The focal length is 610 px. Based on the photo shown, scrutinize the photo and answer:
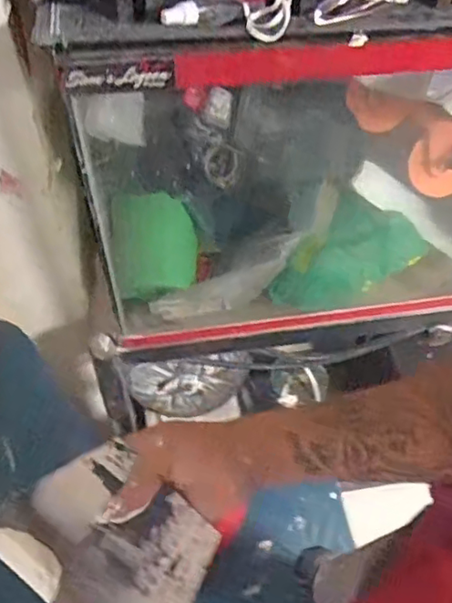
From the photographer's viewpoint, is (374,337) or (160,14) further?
(374,337)

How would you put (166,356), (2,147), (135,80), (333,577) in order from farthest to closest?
(166,356) > (2,147) > (333,577) > (135,80)

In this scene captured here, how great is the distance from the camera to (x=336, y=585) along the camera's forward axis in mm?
778

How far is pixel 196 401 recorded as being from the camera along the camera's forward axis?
4.962ft

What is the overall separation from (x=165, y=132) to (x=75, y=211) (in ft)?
0.804

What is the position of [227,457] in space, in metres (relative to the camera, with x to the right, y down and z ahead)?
(0.001, 0.102, 0.397)

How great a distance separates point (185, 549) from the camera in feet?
1.279

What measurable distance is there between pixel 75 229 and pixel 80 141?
0.905 ft

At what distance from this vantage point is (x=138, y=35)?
720 millimetres

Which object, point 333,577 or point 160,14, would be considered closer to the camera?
point 160,14

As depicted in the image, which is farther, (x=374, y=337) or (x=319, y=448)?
(x=374, y=337)

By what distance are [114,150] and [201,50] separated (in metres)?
0.202

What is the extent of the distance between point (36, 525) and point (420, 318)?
0.947 meters

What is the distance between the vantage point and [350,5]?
28.97 inches

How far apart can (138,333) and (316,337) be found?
1.101 feet

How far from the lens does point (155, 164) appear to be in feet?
2.814

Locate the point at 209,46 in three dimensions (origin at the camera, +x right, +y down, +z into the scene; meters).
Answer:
(-0.018, -0.289, 0.707)

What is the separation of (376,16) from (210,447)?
23.04 inches

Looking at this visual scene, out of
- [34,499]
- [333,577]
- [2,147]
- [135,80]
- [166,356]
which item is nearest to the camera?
[34,499]

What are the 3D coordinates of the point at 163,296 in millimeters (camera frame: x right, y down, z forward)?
(-102, -8, 1014)

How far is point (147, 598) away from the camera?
1.211 ft

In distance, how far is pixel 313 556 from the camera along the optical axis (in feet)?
4.080

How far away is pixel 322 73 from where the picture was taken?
745mm
